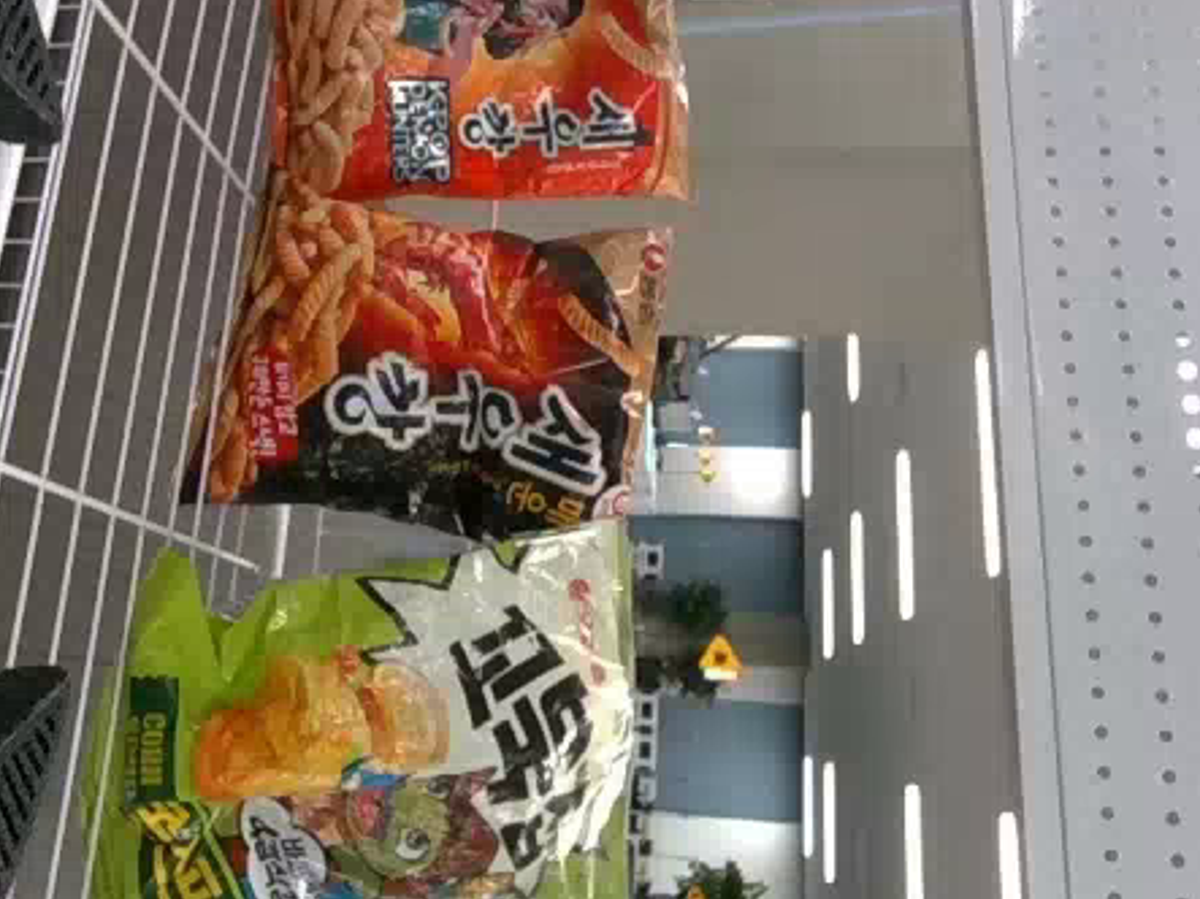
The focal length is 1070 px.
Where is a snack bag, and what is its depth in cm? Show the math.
Pixel: (480, 52)
Opposite edges: (277, 24), (673, 24)
Size in the image = 673 - 277 = 396 px
Physical size: about 19.4 cm
Depth = focal length * physical size / size in the image = 1070 * 19.4 / 396 = 52.4 cm
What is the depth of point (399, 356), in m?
0.465
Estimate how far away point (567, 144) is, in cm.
53.9
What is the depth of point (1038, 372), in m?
0.499
